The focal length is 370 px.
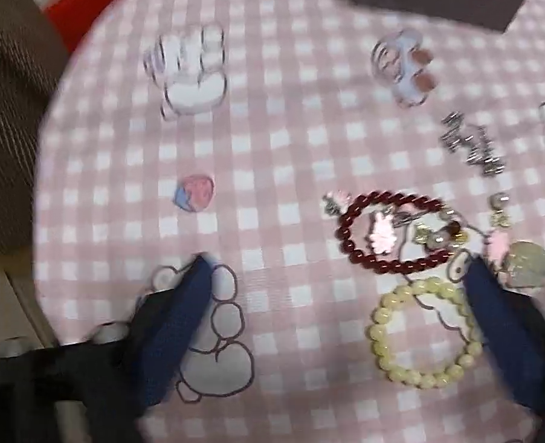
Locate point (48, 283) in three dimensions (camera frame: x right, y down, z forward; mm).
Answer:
(-150, 46, 212)

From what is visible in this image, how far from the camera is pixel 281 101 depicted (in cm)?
23.4

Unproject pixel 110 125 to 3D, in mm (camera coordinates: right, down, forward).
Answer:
(-116, -62, 237)

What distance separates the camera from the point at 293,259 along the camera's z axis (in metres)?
0.208

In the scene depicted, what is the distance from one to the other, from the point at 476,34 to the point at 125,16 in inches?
11.79

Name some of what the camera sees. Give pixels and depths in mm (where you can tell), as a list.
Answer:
- pale green pendant (532, 265): 193 mm
- dark red bead bracelet (393, 234)
- cream bead bracelet (423, 334)
- round pink checked table (278, 110): 232 mm

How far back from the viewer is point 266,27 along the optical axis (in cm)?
25.1

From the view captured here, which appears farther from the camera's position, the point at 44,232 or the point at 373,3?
the point at 373,3

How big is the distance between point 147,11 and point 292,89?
151 millimetres

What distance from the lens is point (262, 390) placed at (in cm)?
19.2

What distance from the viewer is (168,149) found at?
0.754 ft

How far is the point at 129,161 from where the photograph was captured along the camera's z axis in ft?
0.752

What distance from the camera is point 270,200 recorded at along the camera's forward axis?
0.218 m

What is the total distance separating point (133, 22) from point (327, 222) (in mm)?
226

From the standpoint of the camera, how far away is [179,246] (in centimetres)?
21.4

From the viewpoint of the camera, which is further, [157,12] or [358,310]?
[157,12]

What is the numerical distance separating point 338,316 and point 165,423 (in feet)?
0.399

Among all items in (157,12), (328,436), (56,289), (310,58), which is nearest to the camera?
(328,436)
